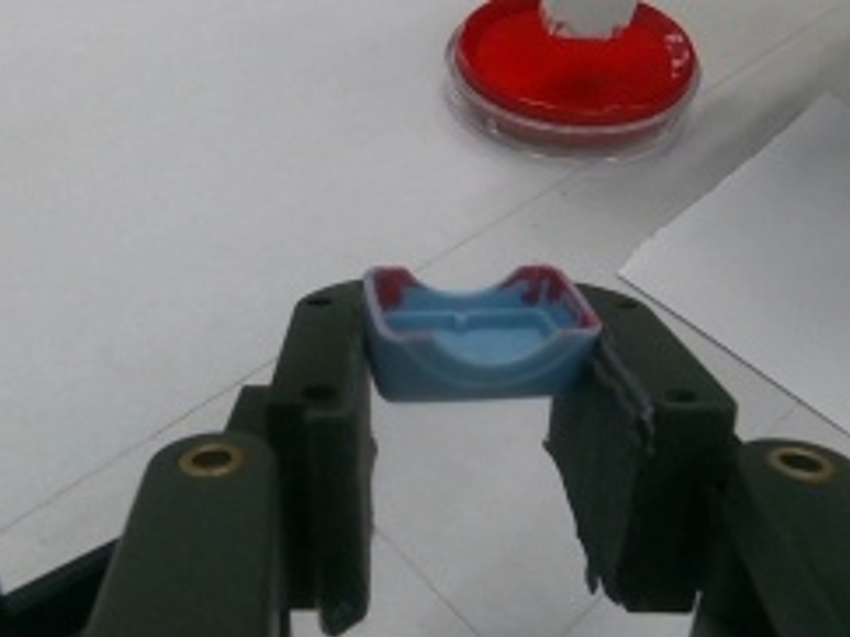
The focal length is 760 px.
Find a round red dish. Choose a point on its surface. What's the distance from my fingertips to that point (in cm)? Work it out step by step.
Where the fingertips would meet: at (446, 387), depth: about 10.8 cm
Round red dish: at (557, 92), depth: about 22.9 cm
Forward = object depth - fingertip depth = 22.9 - 10.8 = 12.1 cm
Right of the fingertips: about 3.9 cm
Down from the fingertips: about -9.5 cm
Straight-line distance = sqrt(forward^2 + right^2 + down^2) = sqrt(12.1^2 + 3.9^2 + (-9.5)^2) = 15.9 cm
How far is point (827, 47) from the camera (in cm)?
26.9
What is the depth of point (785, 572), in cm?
6.8
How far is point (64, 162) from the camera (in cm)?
22.7
